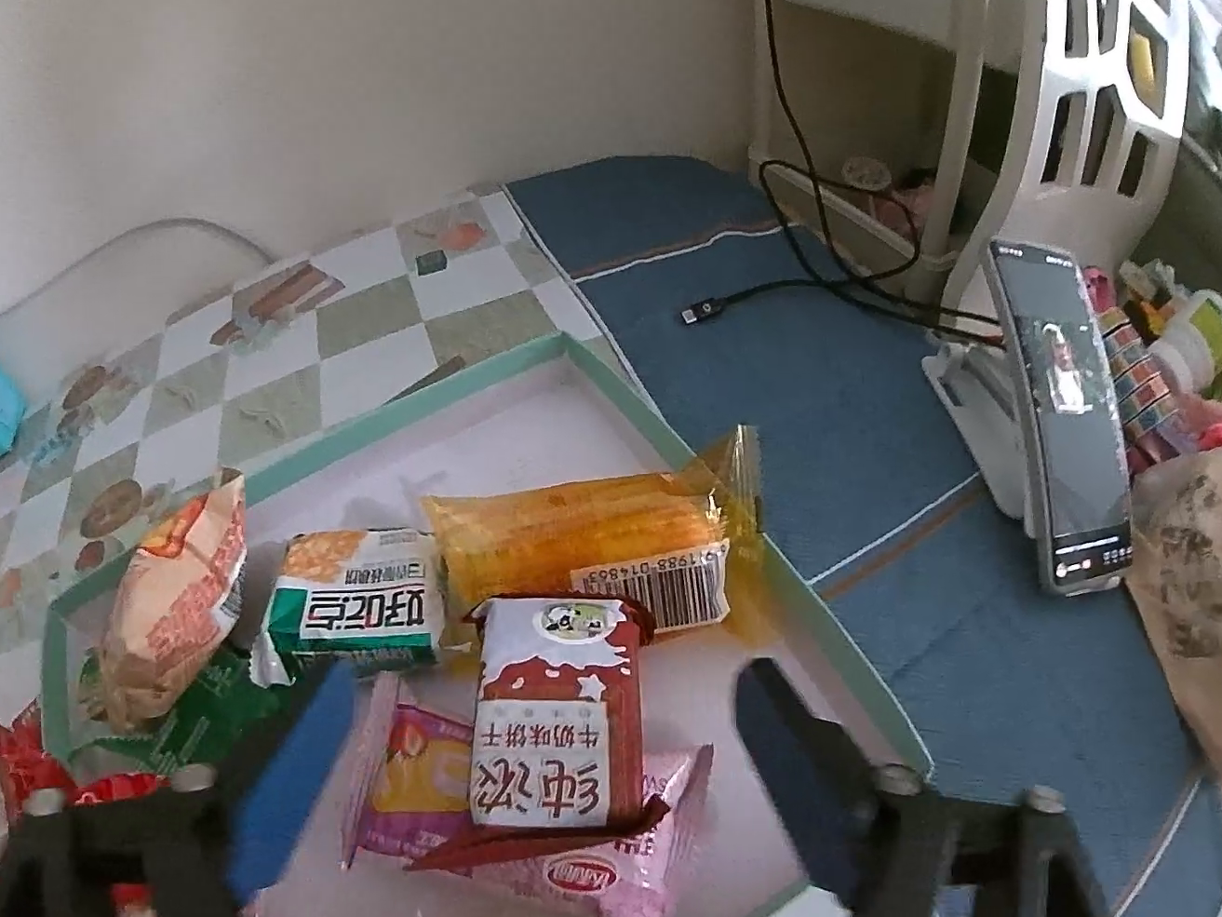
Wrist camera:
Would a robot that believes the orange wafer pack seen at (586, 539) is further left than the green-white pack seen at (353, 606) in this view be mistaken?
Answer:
yes
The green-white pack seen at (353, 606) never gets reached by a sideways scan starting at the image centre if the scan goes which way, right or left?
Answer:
right
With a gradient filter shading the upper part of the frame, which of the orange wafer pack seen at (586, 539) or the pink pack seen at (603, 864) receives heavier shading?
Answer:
the orange wafer pack
